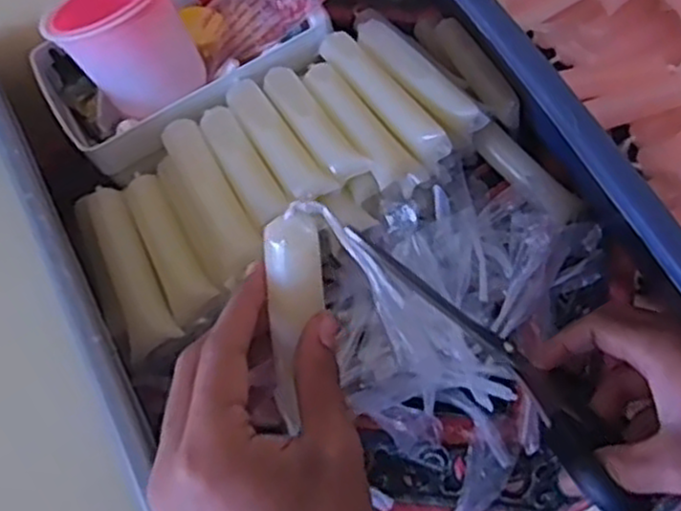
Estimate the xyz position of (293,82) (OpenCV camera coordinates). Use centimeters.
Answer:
(-3.2, -12.3, 52.6)

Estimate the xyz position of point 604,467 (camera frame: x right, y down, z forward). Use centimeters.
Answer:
(12.8, 10.0, 36.7)

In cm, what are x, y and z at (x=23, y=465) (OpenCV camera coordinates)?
(-19.0, 12.3, 52.9)

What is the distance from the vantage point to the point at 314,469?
0.320m

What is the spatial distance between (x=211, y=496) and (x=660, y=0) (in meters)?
0.478

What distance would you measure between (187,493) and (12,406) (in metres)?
0.266

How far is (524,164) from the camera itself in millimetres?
535

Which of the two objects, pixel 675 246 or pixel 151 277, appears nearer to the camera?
pixel 675 246

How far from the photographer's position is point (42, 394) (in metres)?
0.544

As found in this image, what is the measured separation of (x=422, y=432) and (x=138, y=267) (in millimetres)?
207

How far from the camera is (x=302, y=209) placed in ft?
1.162

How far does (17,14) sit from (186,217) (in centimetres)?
18.7

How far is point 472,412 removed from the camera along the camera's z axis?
0.484 metres

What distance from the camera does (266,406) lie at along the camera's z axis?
1.301 ft

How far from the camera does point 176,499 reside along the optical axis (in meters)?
0.317

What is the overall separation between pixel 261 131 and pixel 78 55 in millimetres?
126

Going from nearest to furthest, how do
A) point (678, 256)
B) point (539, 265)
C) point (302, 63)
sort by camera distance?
point (678, 256) < point (539, 265) < point (302, 63)

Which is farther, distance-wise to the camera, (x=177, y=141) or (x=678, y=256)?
(x=177, y=141)

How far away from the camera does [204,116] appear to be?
0.525 meters

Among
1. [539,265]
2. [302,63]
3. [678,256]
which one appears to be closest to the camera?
[678,256]

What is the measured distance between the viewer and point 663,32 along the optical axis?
536mm

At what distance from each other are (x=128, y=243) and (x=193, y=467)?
242 mm

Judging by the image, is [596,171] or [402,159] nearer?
[596,171]
